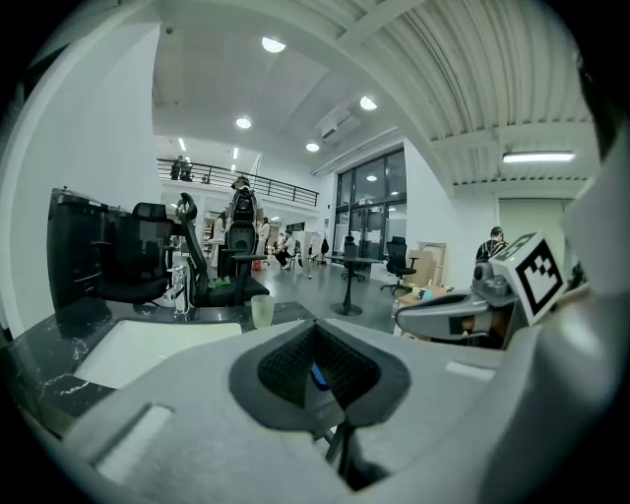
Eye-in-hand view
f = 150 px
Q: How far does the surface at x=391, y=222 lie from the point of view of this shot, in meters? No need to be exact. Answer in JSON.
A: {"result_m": 4.9}
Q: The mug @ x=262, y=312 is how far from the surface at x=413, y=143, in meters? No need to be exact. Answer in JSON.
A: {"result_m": 2.6}
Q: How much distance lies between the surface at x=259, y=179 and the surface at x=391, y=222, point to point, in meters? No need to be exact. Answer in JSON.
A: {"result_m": 5.8}
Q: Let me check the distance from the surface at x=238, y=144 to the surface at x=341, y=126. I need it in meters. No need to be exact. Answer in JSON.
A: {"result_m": 4.3}
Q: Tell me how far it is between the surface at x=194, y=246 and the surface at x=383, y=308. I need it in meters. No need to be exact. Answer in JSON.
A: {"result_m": 2.4}
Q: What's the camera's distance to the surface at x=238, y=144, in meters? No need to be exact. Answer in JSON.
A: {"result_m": 5.2}
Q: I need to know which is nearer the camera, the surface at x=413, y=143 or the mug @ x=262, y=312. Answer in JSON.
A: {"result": "mug @ x=262, y=312"}
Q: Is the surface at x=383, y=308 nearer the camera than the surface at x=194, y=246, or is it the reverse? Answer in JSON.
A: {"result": "surface at x=194, y=246"}
